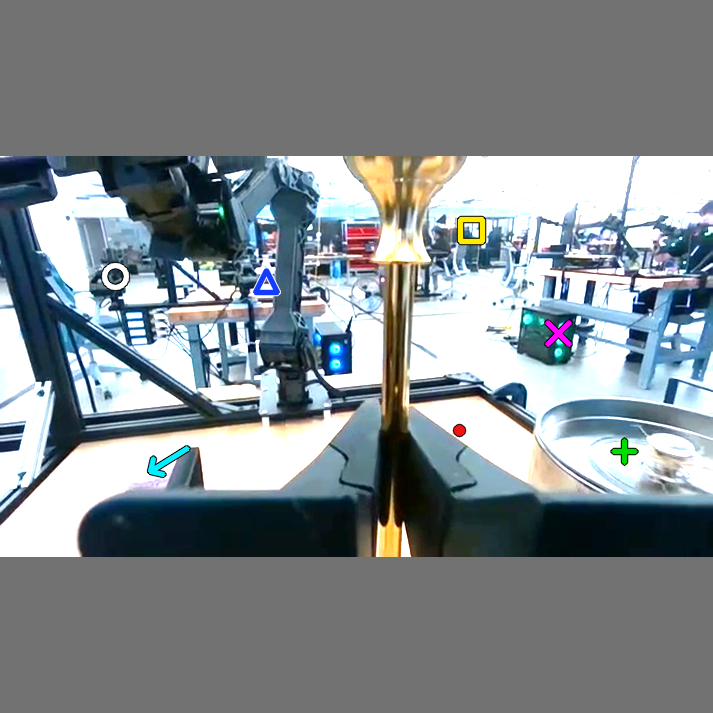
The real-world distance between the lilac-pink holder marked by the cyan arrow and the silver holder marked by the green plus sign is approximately 0.47 meters.
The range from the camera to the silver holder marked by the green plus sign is 0.12 meters.
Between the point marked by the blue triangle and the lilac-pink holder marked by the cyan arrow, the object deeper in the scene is the point marked by the blue triangle.
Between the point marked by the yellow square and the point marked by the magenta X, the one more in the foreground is the point marked by the magenta X.
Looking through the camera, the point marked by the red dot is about 0.59 meters away.
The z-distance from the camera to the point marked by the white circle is 1.66 meters.
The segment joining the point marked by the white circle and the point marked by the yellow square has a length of 4.74 meters.
